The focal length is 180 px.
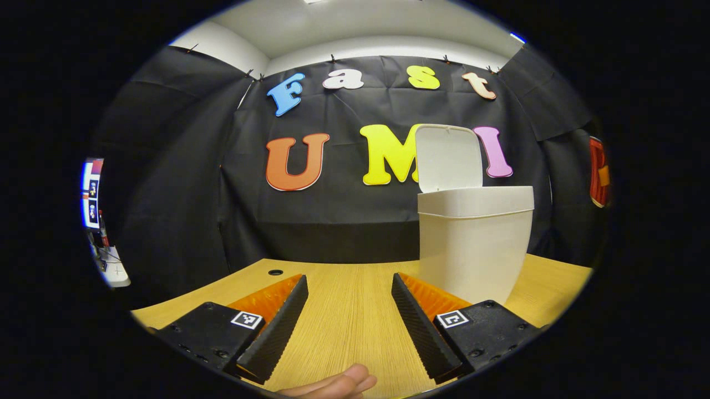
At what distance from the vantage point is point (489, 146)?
0.58 metres

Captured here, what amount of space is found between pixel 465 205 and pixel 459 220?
0.080 ft

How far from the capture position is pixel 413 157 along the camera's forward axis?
67.2 centimetres

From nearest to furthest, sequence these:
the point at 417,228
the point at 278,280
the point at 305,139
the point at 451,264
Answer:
the point at 451,264
the point at 278,280
the point at 417,228
the point at 305,139

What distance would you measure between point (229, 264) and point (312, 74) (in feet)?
4.08

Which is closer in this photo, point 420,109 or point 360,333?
point 360,333

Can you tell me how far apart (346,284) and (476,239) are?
394 millimetres

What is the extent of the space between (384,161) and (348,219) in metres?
0.30

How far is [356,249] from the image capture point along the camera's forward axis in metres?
0.65

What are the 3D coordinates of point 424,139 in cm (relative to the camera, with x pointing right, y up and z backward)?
(16.4, 17.0, -35.9)

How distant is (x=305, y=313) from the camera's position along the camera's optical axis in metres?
0.30

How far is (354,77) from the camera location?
724mm

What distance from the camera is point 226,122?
25.69 inches

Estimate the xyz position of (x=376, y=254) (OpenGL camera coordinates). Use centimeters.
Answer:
(8.8, -21.6, -64.8)

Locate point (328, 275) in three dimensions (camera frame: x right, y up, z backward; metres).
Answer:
(-0.082, -0.267, -0.543)

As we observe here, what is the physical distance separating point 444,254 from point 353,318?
0.23m

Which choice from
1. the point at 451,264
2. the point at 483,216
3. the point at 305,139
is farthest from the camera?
the point at 305,139

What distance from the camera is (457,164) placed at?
1.178 ft

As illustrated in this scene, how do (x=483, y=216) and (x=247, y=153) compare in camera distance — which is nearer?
(x=483, y=216)

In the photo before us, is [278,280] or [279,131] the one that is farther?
[279,131]

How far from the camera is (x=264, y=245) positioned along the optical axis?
0.69 meters

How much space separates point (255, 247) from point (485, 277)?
81.7 cm

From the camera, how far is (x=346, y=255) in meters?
0.66
